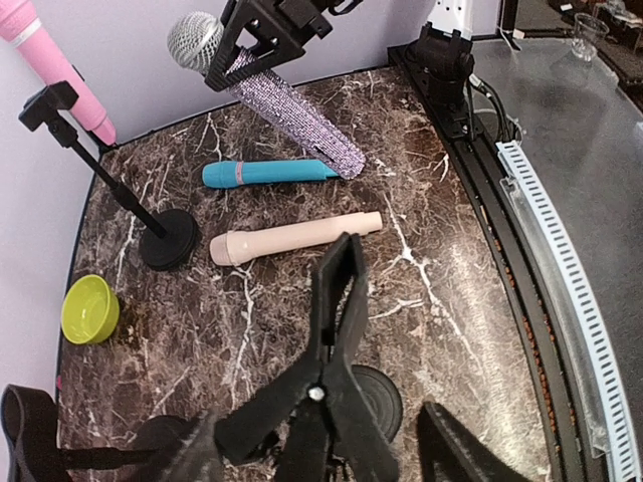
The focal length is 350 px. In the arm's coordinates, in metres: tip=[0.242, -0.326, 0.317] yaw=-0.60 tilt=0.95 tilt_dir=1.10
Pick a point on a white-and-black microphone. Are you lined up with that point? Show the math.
White-and-black microphone: pixel (195, 35)
Going straight down, the gripper lands at: (371, 421)
Error right in the picture ≈ -0.091 m
Error up in the picture ≈ 0.253 m
Picture right, in the arm's axes = (cos(yaw), sin(yaw)) = (cos(-0.60), sin(-0.60)) = (0.825, -0.565)
Picture up, in the arm's axes = (-sin(yaw), cos(yaw)) = (0.565, 0.825)
Move = error right × picture right + error up × picture up = -0.091 × (0.825, -0.565) + 0.253 × (0.565, 0.825) = (0.068, 0.260) m
Goal = tip + move = (0.242, -0.326) + (0.068, 0.260) = (0.310, -0.066) m
Distance to move = √(0.068² + 0.260²) = 0.269 m
Lined up (within 0.02 m)? 0.269 ≥ 0.02, so no
